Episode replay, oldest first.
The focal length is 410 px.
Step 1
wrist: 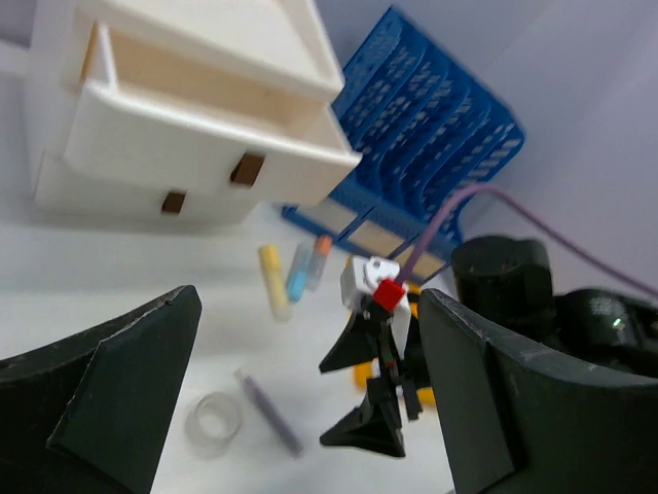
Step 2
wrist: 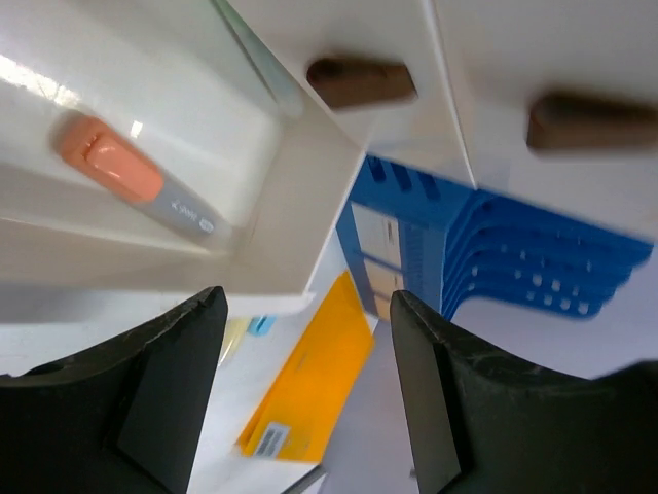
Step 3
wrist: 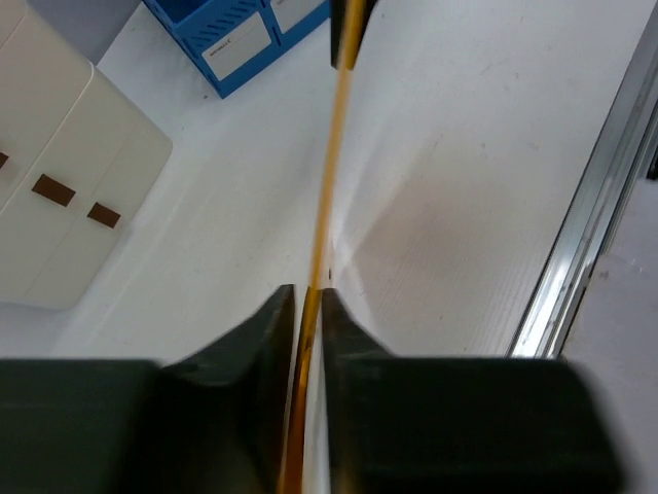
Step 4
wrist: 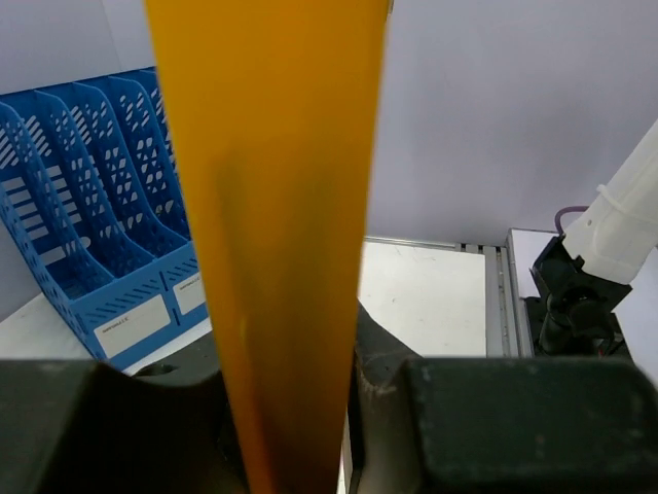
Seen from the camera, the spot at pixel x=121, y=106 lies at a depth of 629 millimetres.
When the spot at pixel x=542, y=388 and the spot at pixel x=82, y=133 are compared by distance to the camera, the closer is the spot at pixel x=542, y=388.
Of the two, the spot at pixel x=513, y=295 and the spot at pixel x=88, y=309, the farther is the spot at pixel x=513, y=295.
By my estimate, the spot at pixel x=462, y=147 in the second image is 195 millimetres from the camera.
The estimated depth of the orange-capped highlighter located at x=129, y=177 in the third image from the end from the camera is 187 millimetres.
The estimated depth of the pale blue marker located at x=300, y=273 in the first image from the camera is 577 millimetres.
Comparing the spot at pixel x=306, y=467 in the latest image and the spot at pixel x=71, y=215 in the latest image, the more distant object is the spot at pixel x=71, y=215 in the latest image.
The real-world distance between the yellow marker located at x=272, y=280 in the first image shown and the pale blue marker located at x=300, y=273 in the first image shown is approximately 45 millimetres.
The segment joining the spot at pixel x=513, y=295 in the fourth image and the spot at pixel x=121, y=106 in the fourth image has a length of 669 millimetres.
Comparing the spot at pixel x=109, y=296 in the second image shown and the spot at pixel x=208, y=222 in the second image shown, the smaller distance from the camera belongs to the spot at pixel x=109, y=296 in the second image shown.
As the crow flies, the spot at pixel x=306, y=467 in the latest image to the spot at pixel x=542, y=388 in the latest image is 72 millimetres.
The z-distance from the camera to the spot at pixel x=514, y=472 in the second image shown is 59 millimetres.
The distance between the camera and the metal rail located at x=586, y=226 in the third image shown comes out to 413 millimetres.
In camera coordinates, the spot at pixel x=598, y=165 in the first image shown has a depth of 721 millimetres.
